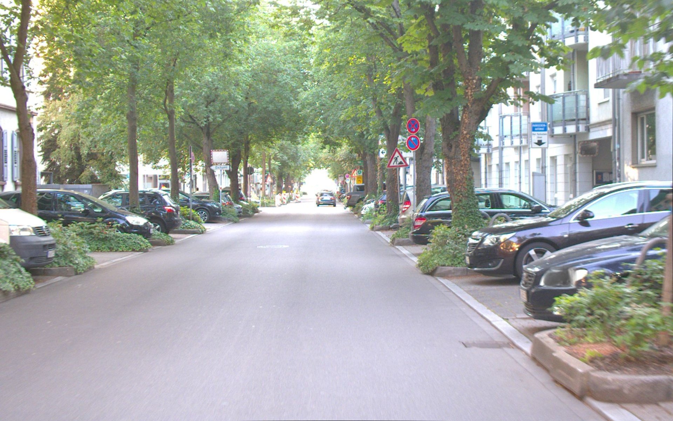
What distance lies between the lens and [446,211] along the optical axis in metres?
27.1

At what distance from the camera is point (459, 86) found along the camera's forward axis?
71.7 ft

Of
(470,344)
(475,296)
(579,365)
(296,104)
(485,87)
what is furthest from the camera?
(296,104)

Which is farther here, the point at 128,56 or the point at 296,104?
the point at 296,104

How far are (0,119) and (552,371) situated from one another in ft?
109

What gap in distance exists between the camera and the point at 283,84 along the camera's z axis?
6161cm

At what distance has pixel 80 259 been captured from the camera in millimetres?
22504

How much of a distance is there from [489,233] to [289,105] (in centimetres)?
4308

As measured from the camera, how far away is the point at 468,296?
17.1 meters

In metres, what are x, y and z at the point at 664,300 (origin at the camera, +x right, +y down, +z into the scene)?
(2.91, 0.82, 10.57)

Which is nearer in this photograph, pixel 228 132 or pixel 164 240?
pixel 164 240

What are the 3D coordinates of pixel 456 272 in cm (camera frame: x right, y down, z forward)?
(208, 112, 2047)

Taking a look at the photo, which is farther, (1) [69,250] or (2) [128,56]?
(2) [128,56]

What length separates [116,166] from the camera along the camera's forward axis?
241 ft

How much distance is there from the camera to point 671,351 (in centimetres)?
990

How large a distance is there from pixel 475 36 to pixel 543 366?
13.2 m

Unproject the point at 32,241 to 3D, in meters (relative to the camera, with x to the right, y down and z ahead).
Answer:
(-5.05, 0.59, 20.08)

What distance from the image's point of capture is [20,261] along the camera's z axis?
738 inches

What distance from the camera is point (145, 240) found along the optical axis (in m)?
31.3

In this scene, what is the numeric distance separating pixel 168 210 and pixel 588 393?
1279 inches

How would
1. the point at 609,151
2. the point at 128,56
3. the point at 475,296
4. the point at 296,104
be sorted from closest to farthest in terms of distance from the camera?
the point at 475,296
the point at 128,56
the point at 609,151
the point at 296,104

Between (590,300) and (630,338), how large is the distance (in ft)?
4.81

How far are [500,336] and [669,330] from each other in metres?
4.03
